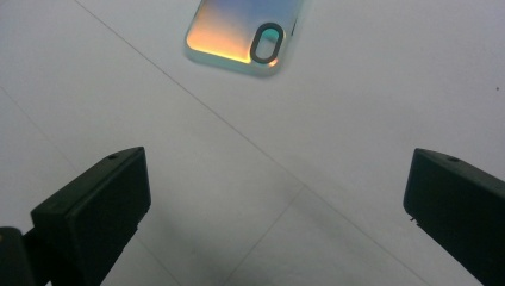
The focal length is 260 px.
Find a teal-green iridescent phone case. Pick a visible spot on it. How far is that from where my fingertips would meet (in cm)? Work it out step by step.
Where the fingertips would meet: pixel (272, 157), depth ≈ 11.2 cm
Teal-green iridescent phone case: pixel (241, 30), depth ≈ 19.1 cm
Ahead = object depth − fingertip depth = 19.1 − 11.2 = 7.9 cm
Right of the fingertips ≈ -1.7 cm
Down from the fingertips ≈ -9.0 cm
Total distance = √(ahead² + right² + down²) = √(7.9² + (-1.7)² + (-9.0)²) = 12.1 cm
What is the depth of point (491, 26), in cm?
18.4
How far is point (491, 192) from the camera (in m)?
0.063
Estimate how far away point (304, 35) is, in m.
0.195
